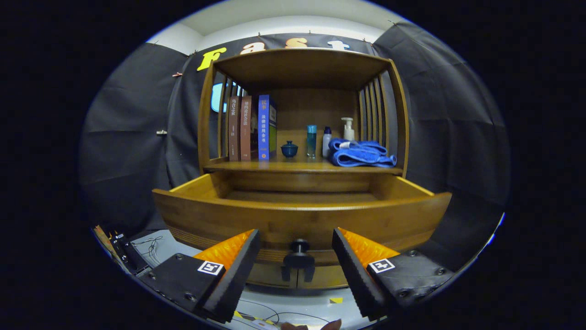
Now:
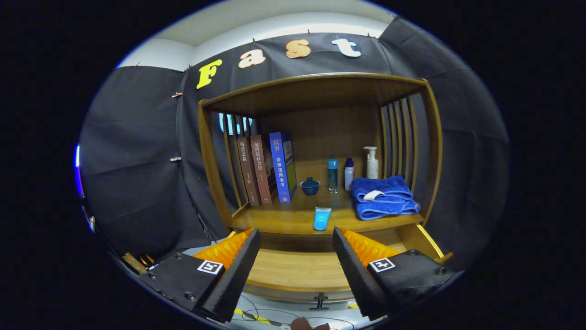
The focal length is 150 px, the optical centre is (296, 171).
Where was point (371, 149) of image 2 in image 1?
[348, 120]
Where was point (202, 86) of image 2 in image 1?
[202, 69]
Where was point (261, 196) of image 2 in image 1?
[241, 150]
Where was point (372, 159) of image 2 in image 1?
[348, 128]
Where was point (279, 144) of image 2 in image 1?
[266, 104]
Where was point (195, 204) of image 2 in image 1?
[171, 181]
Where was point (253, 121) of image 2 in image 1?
[247, 92]
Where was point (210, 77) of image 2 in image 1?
[212, 61]
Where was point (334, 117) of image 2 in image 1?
[317, 96]
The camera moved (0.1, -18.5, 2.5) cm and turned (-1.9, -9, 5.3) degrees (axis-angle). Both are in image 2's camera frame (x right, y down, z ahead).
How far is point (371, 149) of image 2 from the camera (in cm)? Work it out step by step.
Same point in image 1: (348, 120)
Lens distortion: too large to triangulate
Depth: about 48.1 cm
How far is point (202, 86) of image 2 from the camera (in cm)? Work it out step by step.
Same point in image 1: (202, 69)
Lens distortion: too large to triangulate
Depth: about 92.1 cm
